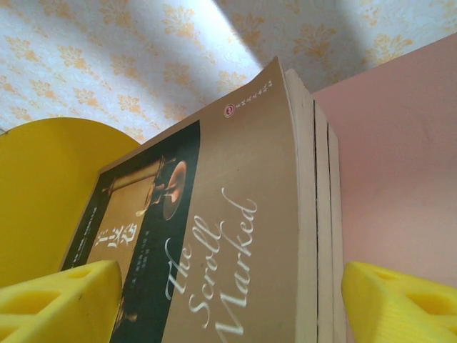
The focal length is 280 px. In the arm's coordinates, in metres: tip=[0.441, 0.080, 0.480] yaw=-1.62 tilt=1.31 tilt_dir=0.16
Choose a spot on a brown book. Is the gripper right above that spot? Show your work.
Brown book: pixel (216, 218)
Spot straight below the gripper: (254, 286)
Offset right in the picture ≈ -0.016 m
Offset up in the picture ≈ 0.034 m
Picture right, in the arm's axes = (cos(yaw), sin(yaw)) = (cos(-1.62), sin(-1.62)) = (-0.049, -0.999)
Picture up, in the arm's axes = (-sin(yaw), cos(yaw)) = (0.999, -0.049)
Move = offset right · picture right + offset up · picture up = -0.016 · (-0.049, -0.999) + 0.034 · (0.999, -0.049) = (0.035, 0.014) m
Goal = tip + move = (0.441, 0.080) + (0.035, 0.014) = (0.476, 0.094) m
Distance to move = √(0.035² + 0.014²) = 0.038 m
Lined up (within 0.02 m)? 0.038 ≥ 0.02, so no
